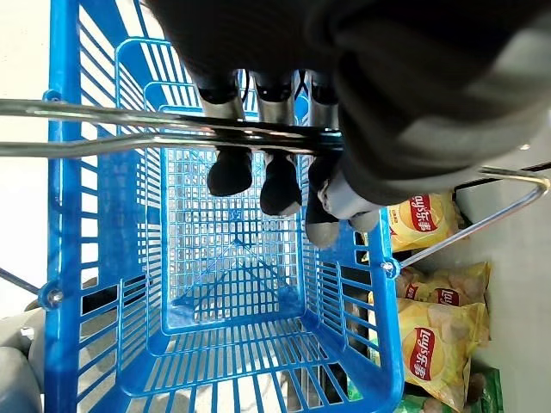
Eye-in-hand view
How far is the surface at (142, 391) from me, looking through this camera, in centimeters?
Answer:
~26.3 centimeters
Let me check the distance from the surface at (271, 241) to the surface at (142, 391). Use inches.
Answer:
~11.0 inches
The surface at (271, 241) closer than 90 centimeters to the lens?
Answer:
yes
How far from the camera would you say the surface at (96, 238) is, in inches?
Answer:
~8.5 inches
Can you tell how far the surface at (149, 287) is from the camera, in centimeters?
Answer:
~37.9 centimeters
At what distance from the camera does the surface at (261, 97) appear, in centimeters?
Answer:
~12.1 centimeters
